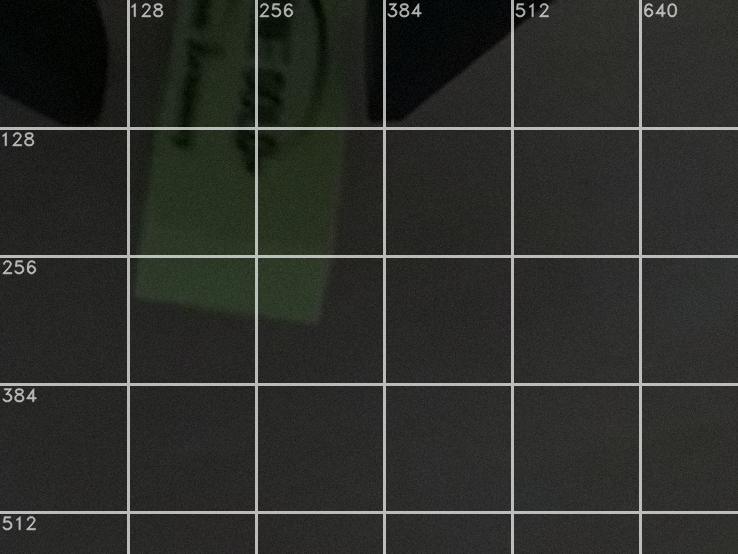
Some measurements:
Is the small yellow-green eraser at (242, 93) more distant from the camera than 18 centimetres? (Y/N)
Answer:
N
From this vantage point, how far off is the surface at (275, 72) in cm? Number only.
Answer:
10.2
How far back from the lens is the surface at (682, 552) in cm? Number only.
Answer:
10.6
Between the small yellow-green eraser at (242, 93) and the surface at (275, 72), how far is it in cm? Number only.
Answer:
0.4
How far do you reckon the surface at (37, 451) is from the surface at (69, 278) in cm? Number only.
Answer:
1.8
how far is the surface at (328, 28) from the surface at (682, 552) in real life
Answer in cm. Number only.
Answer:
6.8
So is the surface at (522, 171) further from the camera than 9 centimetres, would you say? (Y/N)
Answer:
Y
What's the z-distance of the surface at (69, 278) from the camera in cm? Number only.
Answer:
9.9
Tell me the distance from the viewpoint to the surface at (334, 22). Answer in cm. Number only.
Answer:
10.5
